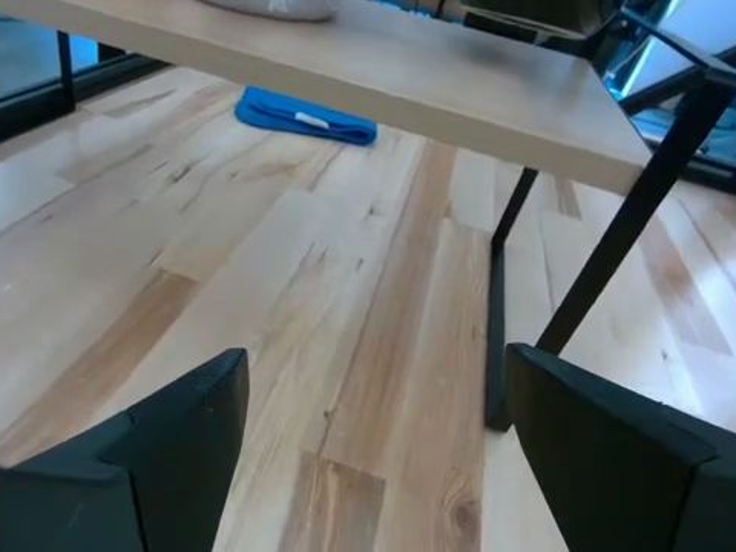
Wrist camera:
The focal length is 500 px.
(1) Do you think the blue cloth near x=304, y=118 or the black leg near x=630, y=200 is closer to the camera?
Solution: The black leg.
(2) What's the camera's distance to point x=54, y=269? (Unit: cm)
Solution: 26.9 cm.
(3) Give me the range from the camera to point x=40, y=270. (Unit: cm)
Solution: 26.5 cm.
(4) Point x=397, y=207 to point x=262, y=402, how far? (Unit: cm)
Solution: 24.0 cm.
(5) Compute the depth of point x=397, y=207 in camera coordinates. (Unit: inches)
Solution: 16.9 in.
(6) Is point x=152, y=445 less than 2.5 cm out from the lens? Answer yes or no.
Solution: No.
